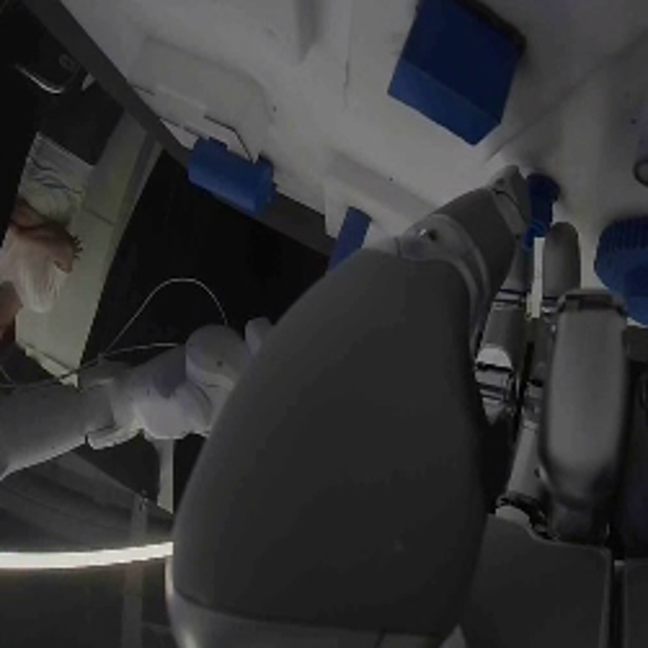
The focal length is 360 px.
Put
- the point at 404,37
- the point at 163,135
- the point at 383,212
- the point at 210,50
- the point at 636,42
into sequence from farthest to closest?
1. the point at 163,135
2. the point at 383,212
3. the point at 210,50
4. the point at 404,37
5. the point at 636,42

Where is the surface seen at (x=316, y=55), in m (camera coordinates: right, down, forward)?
(-0.007, -0.073, 0.108)

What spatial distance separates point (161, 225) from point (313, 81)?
144.6cm

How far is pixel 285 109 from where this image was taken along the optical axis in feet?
0.52

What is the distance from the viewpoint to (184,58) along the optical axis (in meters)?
0.15

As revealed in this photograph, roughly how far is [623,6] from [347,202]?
0.565 ft

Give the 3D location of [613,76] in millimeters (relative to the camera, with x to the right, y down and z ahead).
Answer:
(60, -45, 50)

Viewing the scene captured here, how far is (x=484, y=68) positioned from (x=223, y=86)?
0.13 meters

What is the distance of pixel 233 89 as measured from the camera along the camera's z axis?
5.76 inches

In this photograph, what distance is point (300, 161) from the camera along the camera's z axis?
0.719ft

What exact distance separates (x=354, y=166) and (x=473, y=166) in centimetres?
7.6

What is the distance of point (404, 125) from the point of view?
0.11 m

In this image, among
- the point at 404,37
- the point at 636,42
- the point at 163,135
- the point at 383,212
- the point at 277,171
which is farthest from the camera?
the point at 163,135

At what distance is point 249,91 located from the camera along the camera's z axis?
0.482ft

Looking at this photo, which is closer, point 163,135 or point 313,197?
point 313,197

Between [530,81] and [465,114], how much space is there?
0.069 ft

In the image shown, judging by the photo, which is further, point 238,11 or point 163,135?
point 163,135

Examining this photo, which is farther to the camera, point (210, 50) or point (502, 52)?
point (210, 50)

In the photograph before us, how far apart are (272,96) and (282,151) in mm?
63

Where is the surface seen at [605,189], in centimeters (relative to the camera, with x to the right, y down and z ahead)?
(8.9, -3.6, 8.3)

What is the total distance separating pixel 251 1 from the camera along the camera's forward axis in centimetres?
8.2

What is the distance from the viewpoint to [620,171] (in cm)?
7.2

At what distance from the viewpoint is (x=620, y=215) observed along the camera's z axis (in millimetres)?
88
